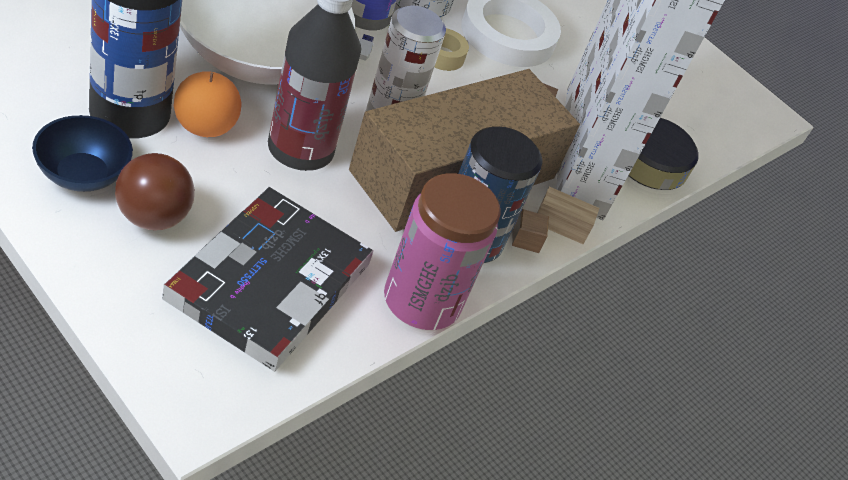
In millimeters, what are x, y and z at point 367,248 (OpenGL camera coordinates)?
(-51, -8, -966)

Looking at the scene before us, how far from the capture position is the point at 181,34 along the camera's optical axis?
1.128 m

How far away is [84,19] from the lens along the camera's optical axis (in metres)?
1.106

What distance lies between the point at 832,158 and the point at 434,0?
163.5cm

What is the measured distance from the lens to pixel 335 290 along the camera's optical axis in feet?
3.037

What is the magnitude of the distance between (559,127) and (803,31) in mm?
2098

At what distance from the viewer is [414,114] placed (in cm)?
101.3

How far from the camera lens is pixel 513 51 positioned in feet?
3.994

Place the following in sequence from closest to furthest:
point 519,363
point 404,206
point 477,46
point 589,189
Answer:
point 404,206 < point 589,189 < point 477,46 < point 519,363

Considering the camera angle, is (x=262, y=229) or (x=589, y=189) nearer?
(x=262, y=229)

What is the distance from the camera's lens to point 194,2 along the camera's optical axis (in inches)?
44.00

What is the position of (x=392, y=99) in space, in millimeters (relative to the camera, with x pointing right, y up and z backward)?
(-31, 138, -1059)

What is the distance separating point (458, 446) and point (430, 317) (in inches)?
34.84

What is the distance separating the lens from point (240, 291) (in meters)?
0.900

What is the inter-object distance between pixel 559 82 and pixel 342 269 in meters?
0.422

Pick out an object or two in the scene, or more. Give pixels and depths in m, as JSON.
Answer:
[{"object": "block", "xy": [568, 215], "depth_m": 1.051}, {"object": "bowl", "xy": [82, 152], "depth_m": 0.981}]

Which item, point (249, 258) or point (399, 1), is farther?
point (399, 1)

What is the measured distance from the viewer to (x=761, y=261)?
2.252m
